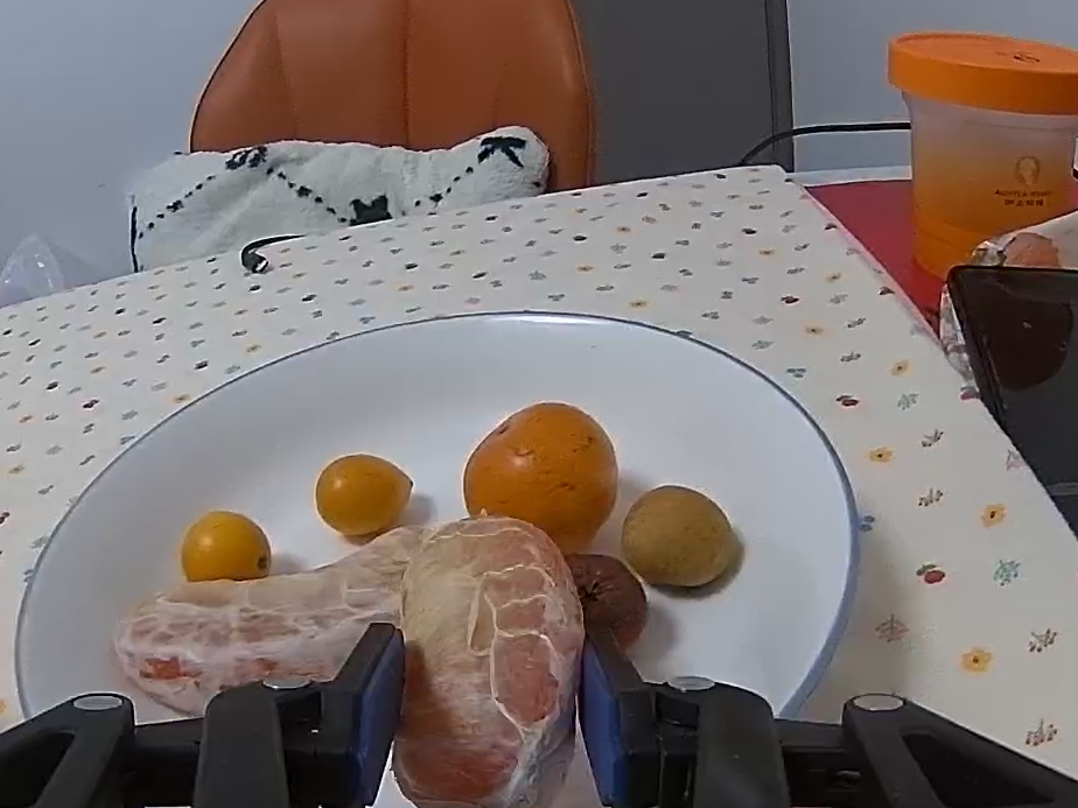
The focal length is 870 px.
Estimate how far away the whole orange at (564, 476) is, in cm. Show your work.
Physical span ≈ 3.8 cm
Edges: (479, 443), (615, 497)
Span in the image = √((615 − 479)² + (497 − 443)²) = 146 px
Depth = focal length × physical span ÷ span in the image = 870 × 3.8 ÷ 146 = 22.6 cm
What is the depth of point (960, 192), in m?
0.333
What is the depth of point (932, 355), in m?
0.279
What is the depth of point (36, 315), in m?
0.503
